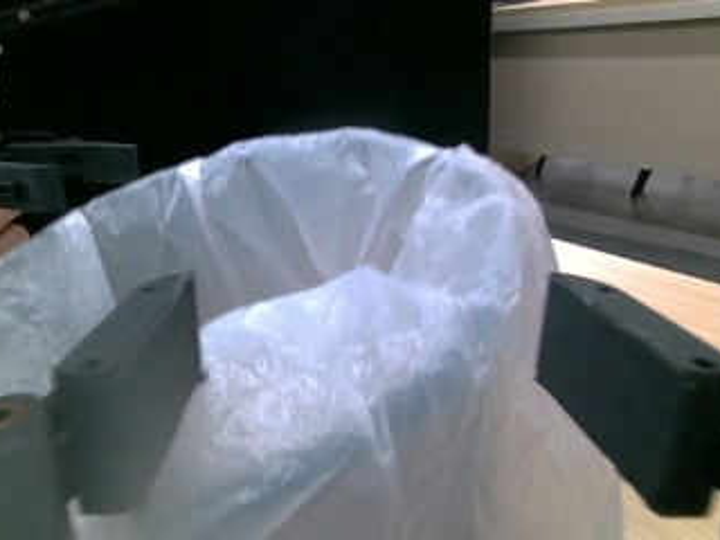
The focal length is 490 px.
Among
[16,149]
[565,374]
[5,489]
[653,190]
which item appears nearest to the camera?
[5,489]

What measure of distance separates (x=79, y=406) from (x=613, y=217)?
79.78 inches

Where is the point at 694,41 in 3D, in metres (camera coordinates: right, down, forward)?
(0.879, -0.604, 1.352)

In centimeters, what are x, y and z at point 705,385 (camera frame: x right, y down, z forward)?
(4.8, 1.6, 7.1)

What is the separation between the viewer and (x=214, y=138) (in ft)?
4.718

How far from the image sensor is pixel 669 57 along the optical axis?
1.412m

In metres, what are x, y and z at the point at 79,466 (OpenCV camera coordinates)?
(-0.041, 0.029, 0.067)

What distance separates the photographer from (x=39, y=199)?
22.4cm

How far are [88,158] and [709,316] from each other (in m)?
0.540

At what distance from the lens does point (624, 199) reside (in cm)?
193.5

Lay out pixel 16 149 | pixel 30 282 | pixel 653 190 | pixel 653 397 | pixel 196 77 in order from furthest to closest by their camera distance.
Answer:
1. pixel 653 190
2. pixel 196 77
3. pixel 16 149
4. pixel 30 282
5. pixel 653 397

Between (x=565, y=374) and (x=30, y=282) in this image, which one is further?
(x=30, y=282)

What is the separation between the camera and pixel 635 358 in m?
0.080

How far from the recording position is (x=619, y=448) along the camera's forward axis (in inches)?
3.32

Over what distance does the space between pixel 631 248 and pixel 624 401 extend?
180.0 centimetres

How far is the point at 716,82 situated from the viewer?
1.352 m

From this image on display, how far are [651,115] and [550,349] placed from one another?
169.6 centimetres

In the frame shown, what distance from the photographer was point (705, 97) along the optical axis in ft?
4.559

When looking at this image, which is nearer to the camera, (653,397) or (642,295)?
(653,397)

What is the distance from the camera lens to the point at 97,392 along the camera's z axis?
6.5 cm

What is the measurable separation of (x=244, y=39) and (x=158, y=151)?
16.36 inches

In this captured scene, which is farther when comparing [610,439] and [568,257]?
[568,257]

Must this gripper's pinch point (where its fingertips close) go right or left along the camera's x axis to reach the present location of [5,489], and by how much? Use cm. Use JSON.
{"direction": "left", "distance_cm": 3.8}

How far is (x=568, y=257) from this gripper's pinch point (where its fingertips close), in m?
0.543

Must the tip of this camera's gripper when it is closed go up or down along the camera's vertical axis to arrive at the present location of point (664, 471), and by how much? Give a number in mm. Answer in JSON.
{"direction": "down", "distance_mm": 21}

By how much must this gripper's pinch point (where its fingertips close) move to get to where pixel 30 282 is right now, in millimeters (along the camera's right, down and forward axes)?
(-151, -3, 98)

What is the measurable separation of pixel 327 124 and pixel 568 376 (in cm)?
165.7
